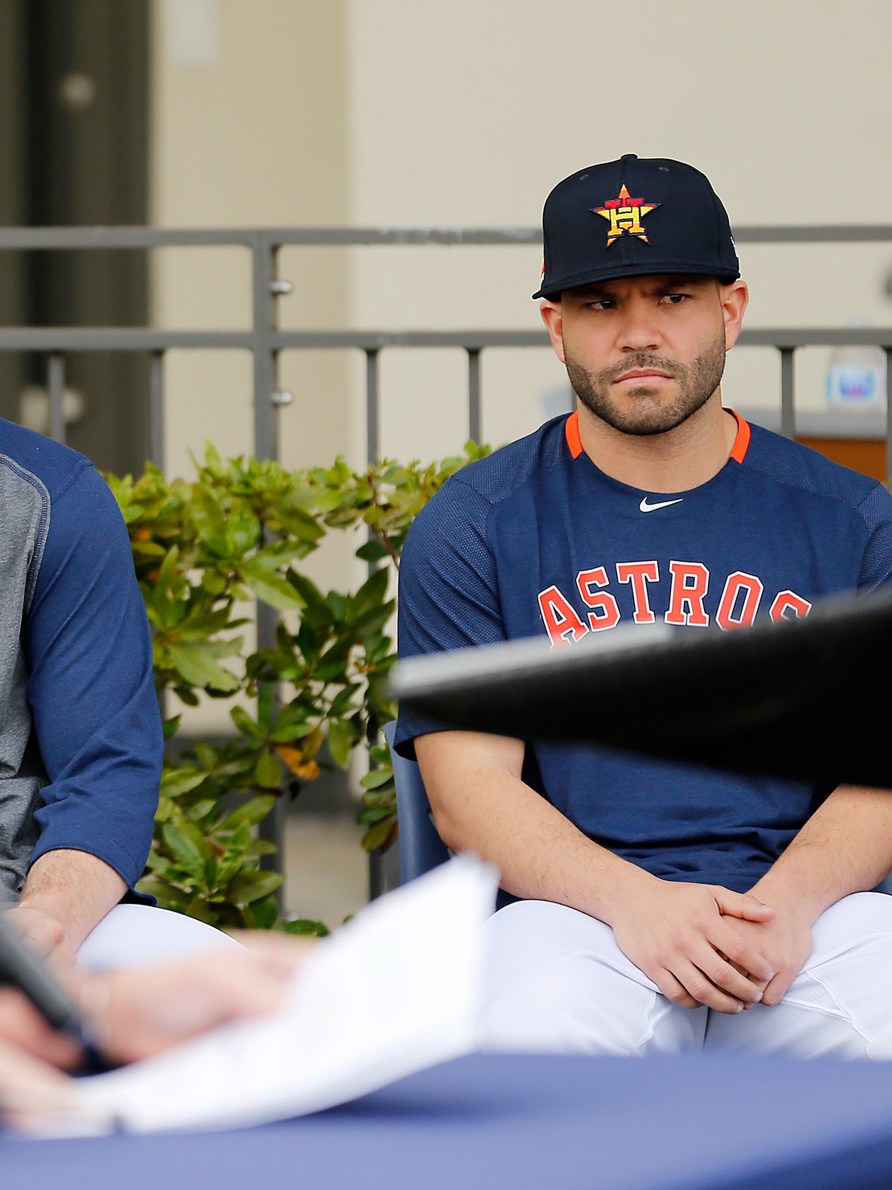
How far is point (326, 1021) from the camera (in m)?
6.919
